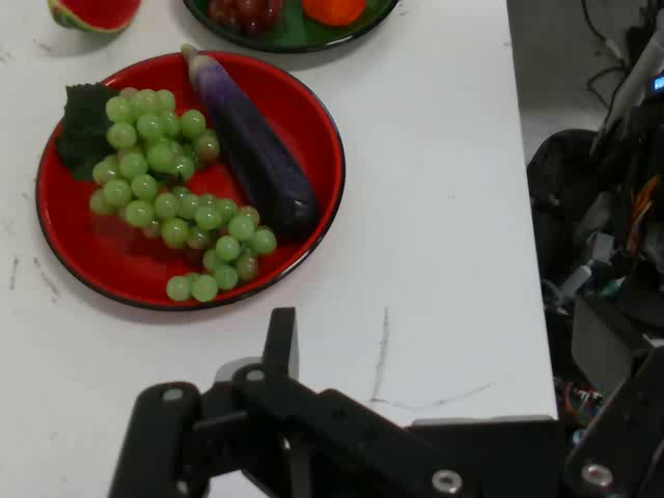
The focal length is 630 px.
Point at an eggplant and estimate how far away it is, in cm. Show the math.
Pixel: (275, 184)
Edges: (225, 153), (269, 125)
Size in pixels = sqrt((269 - 225)^2 + (153 - 125)^2) = 52 px
Actual size: about 4.3 cm
Distance from the camera = focal length * actual size / size in pixels = 630 * 4.3 / 52 = 52.1 cm
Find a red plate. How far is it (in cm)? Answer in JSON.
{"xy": [128, 267], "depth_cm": 49.1}
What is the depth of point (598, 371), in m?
0.170
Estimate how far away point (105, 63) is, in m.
0.592
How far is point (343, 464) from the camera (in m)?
0.106
